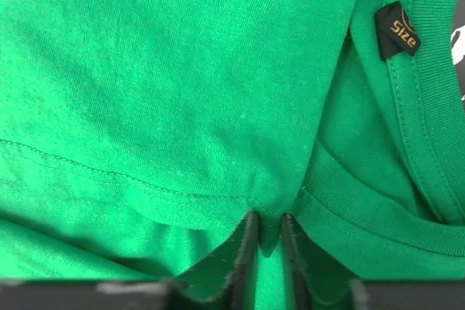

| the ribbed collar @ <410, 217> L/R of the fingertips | right |
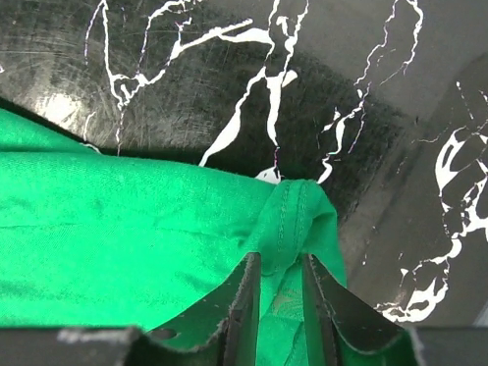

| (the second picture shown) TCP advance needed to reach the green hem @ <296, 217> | 2.2 cm |
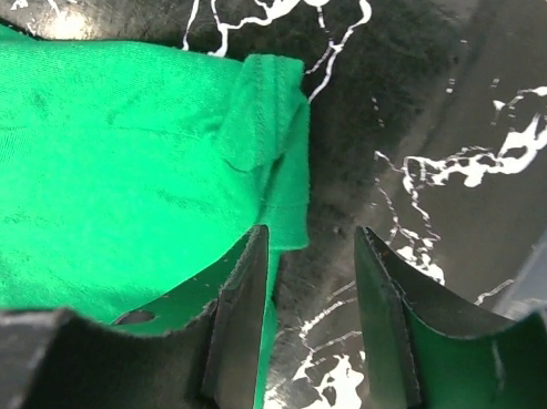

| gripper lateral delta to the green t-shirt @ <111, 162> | 7.4 cm left |
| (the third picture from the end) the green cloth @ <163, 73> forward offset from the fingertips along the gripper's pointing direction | 2.7 cm |
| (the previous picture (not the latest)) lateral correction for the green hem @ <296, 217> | 0.7 cm right |
